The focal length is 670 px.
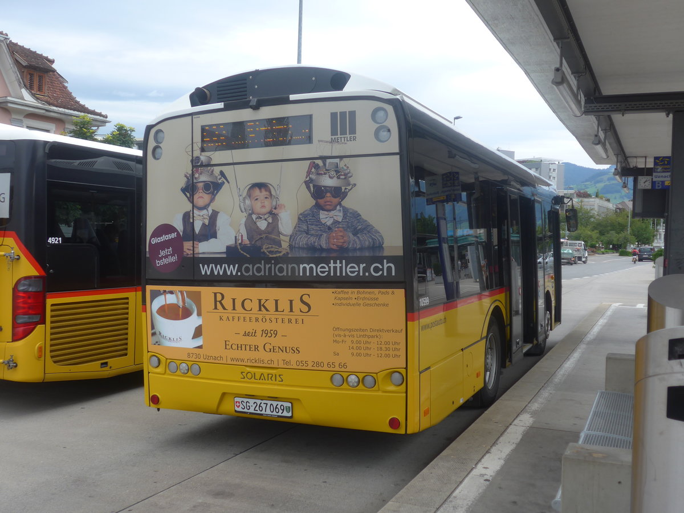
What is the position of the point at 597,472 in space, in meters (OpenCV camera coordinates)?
(1.30, 1.09, 3.39)

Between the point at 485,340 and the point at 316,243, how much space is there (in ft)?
8.93

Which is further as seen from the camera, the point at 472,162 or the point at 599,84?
the point at 599,84

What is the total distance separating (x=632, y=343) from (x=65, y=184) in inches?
383

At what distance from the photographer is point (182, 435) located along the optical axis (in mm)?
6371

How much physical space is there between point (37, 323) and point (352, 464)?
3.72m

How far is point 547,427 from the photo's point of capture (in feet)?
19.6

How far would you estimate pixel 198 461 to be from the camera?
18.3 feet

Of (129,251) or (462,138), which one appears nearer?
(462,138)

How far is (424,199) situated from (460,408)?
3.19 metres

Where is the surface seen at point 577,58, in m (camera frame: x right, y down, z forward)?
(2.48, -2.08, 7.04)

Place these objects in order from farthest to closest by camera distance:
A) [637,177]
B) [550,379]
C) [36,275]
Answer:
[637,177] > [550,379] > [36,275]

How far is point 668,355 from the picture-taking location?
2.35 meters

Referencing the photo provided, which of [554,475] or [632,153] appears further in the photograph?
[632,153]

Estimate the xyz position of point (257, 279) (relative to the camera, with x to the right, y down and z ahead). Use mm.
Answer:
(-684, 187, 5398)

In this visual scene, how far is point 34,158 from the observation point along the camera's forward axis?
7.04 m

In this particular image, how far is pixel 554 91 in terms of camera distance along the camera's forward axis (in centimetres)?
862

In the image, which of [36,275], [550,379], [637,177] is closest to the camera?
[36,275]

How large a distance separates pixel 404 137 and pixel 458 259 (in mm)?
1561

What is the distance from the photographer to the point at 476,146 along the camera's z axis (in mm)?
6852

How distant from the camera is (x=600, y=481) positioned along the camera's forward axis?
3.38 m

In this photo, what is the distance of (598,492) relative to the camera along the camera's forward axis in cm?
339

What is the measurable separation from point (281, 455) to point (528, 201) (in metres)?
5.53
